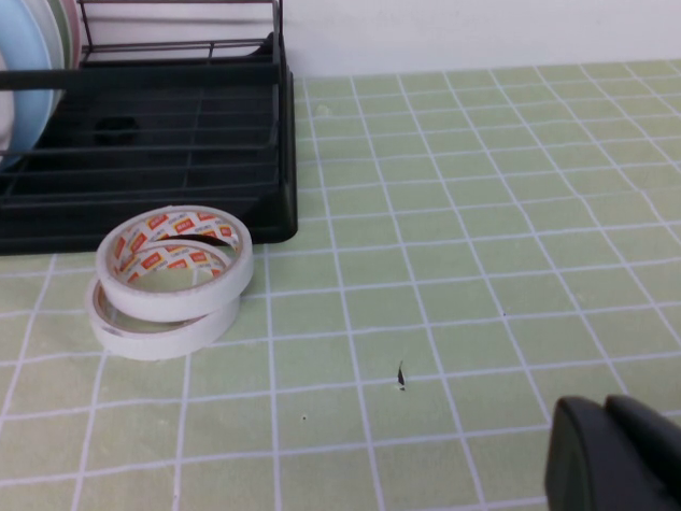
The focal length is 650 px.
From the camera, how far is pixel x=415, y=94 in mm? 657
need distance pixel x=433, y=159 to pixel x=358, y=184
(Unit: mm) 77
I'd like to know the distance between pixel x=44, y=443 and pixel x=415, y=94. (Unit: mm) 468
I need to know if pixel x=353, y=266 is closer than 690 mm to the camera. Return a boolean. True
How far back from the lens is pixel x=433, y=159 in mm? 567
